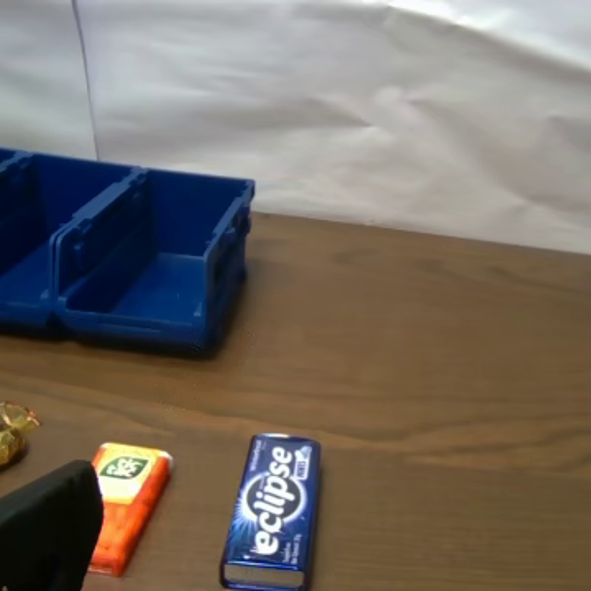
wrist camera: gripper needs up or down to point at the orange box at (148, 470)? Return JSON.
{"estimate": "down"}
If you want to line up with the orange box at (148, 470), is it a left or a right move? Return JSON.
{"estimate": "left"}
For the fingertips to meet the blue wrapper at (274, 509), what sideways, vertical and forward/back shift is required? Give it in mm. Return JSON. Positive means left and up and forward.
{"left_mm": 41, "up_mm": -133, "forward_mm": 102}
How far is the orange box at (148, 470) beyond where the jaws currently end, along the gripper axis? Give it in mm. Return JSON.
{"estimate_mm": 122}
